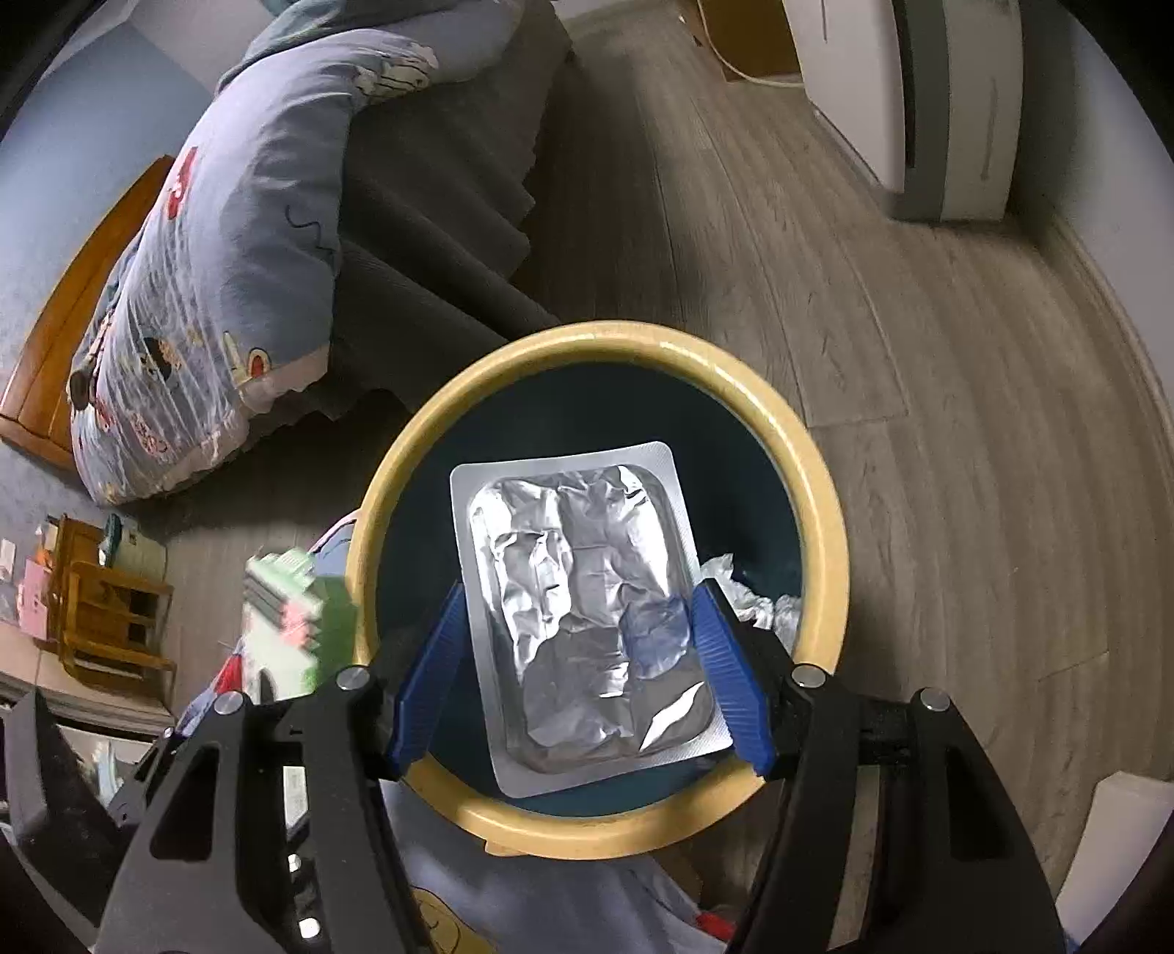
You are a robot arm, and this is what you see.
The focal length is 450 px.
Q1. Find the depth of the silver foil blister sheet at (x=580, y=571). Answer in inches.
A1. I'd say 4.7 in.

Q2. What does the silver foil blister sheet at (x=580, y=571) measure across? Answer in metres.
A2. 0.059 m wide.

